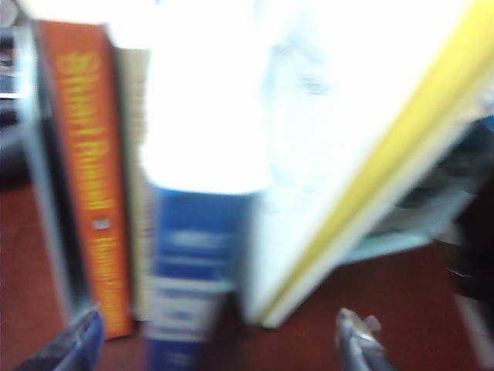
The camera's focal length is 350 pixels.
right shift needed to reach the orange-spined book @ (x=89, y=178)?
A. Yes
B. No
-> B. No
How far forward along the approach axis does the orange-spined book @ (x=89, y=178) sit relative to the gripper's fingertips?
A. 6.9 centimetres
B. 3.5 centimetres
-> A. 6.9 centimetres
